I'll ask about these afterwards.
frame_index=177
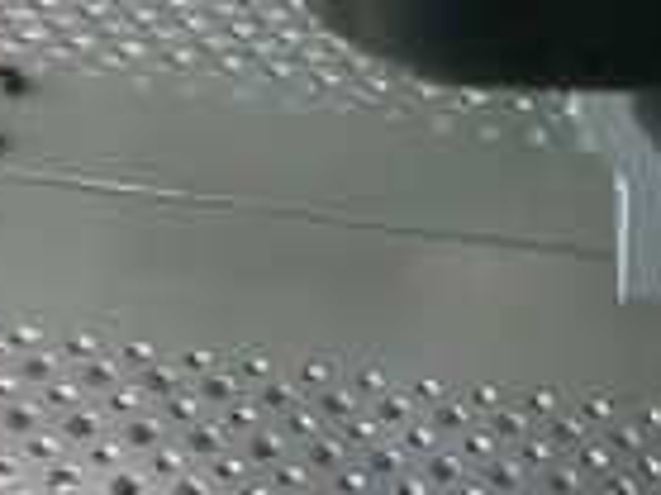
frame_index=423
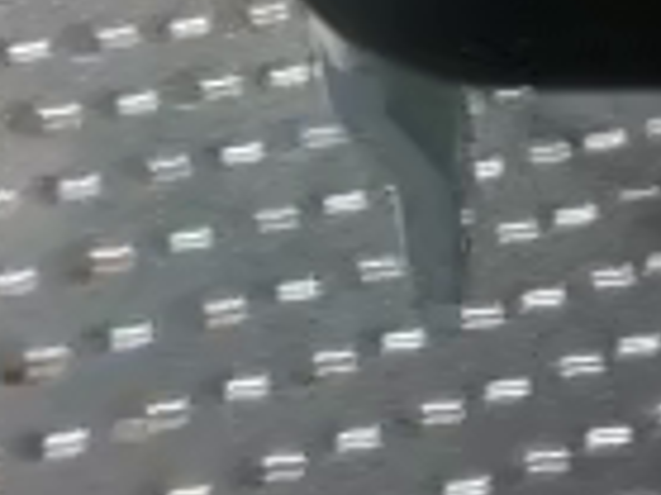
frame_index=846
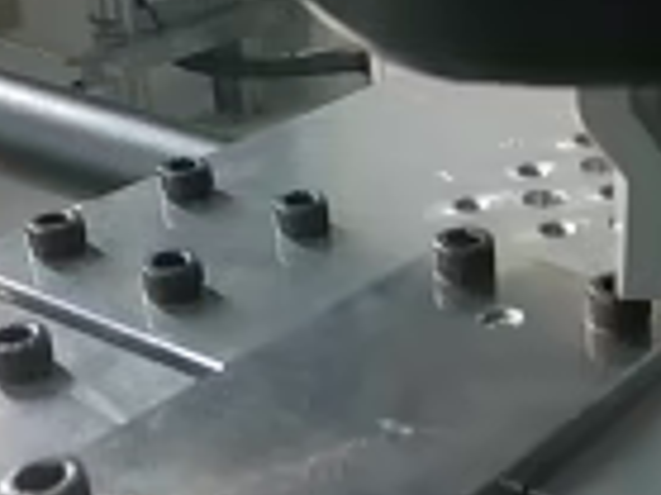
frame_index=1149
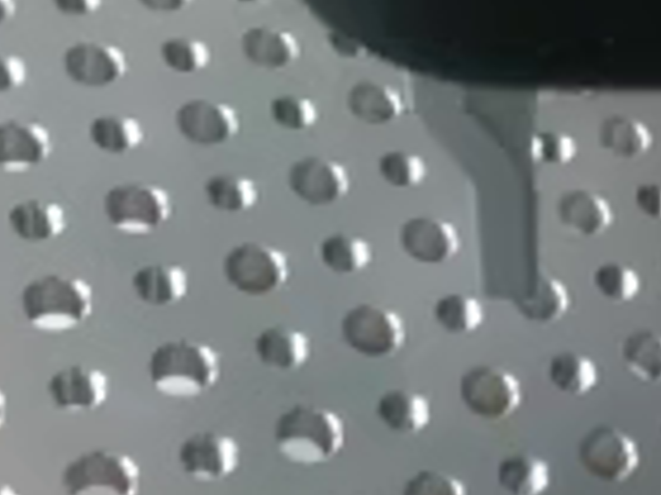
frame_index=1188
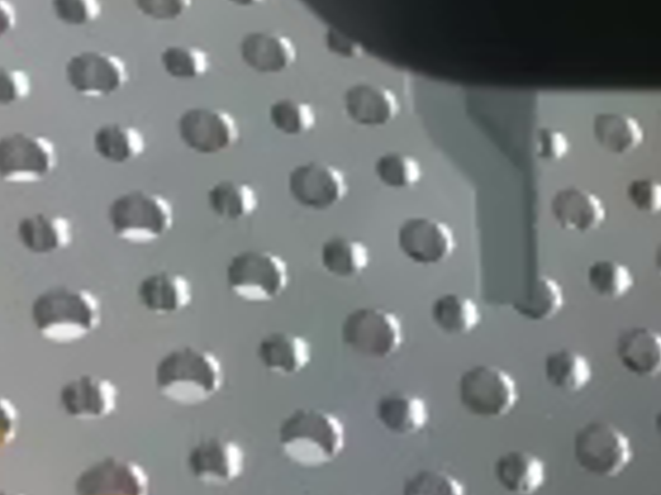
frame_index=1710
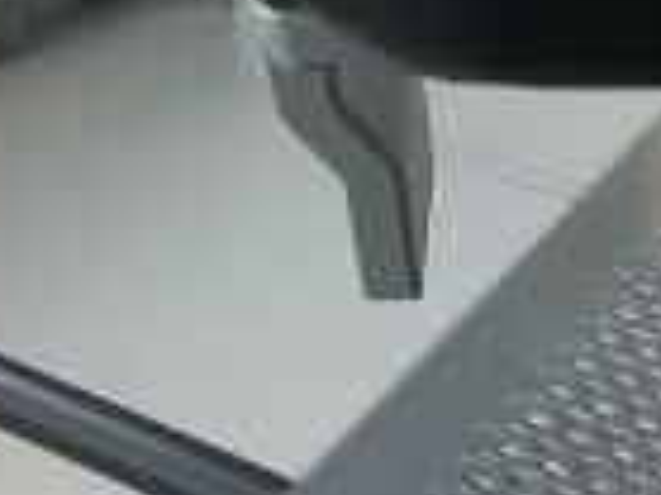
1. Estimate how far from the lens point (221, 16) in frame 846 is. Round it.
2.17 meters
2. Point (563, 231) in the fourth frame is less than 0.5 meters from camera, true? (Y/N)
Y
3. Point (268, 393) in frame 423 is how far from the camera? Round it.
0.24 meters
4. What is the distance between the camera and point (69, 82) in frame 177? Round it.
0.59 meters
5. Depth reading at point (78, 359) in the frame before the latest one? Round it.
0.22 meters
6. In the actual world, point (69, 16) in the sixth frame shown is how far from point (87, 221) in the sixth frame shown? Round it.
0.59 meters
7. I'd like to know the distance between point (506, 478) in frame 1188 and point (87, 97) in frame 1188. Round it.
0.09 meters
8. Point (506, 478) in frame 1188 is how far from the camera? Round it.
0.22 meters
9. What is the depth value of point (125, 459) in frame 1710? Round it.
0.64 meters
